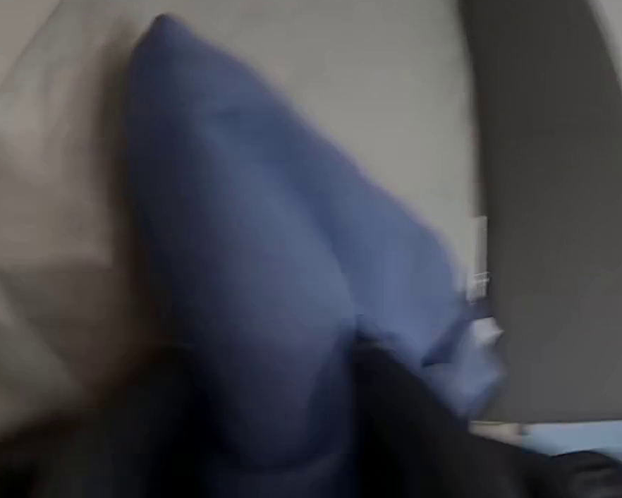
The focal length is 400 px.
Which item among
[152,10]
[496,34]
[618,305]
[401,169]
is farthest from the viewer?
[496,34]

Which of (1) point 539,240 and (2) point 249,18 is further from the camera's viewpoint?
(1) point 539,240

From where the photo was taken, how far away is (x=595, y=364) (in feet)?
2.54

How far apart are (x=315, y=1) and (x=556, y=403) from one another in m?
0.97

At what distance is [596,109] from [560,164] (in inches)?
8.08

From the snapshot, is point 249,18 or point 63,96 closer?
point 63,96

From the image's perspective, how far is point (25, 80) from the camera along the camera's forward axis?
79 millimetres

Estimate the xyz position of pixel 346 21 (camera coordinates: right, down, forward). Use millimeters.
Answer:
(29, -171, 269)

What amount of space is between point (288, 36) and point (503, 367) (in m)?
0.91

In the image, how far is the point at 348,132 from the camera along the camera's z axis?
27.3cm

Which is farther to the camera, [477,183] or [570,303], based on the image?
[477,183]

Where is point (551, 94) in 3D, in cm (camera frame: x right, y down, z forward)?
(69.5, -39.3, 95.6)

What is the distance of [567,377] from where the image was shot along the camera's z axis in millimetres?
801

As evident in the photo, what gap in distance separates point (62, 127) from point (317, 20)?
0.19 meters

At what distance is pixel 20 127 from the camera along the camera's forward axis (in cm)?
8.1

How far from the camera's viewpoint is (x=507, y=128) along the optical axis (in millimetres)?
997

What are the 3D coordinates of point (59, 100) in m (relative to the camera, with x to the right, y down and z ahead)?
(-0.069, -0.037, 0.089)

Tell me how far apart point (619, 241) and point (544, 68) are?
1.811 feet

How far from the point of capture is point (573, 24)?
962 millimetres

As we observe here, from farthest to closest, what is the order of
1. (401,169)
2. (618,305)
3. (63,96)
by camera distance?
(618,305) → (401,169) → (63,96)

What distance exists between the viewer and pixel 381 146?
13.63 inches

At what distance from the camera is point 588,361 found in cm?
78.6

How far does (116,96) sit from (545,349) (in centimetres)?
99.2
